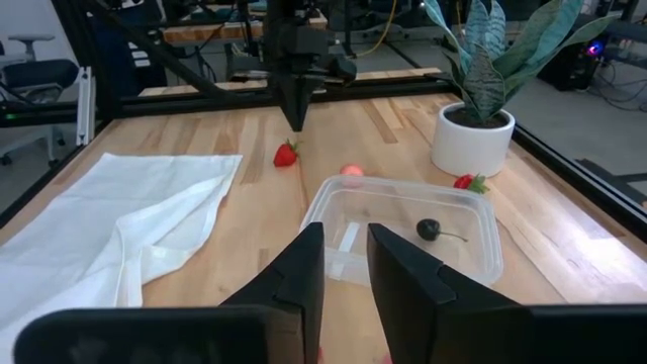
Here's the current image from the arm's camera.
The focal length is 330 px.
[request] How far past the fingertips, in the pointing direction, is the strawberry located at <286, 153>?
A. 181.6 cm
B. 83.3 cm
C. 38.2 cm
[reply] C. 38.2 cm
[request] Left or right of the claw is the berry located at <428, 230>?
A. left
B. right
[reply] B. right
[request] Does the end effector have to travel left to line up with the strawberry located at <286, 153>?
A. No
B. Yes
[reply] B. Yes
[request] How much reach is still needed along the approach axis to get level with the berry located at <428, 230>?
A. 10.4 cm
B. 21.1 cm
[reply] B. 21.1 cm
